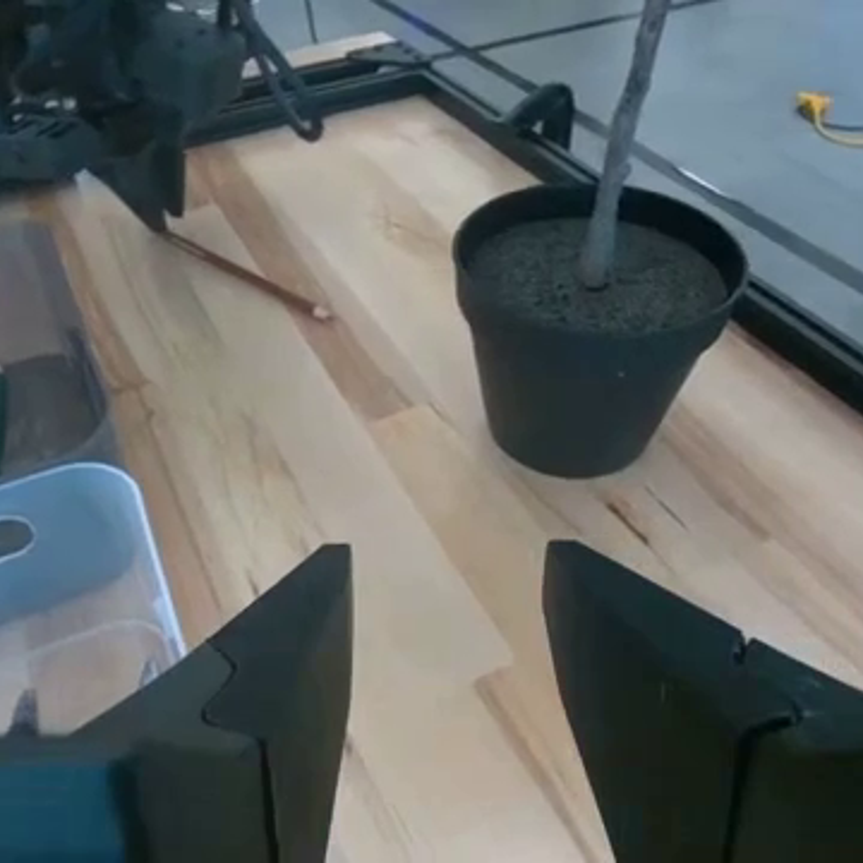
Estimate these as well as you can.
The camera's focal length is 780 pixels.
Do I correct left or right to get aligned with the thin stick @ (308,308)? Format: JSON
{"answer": "left"}
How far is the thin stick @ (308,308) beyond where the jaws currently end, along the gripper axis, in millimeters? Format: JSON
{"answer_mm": 377}
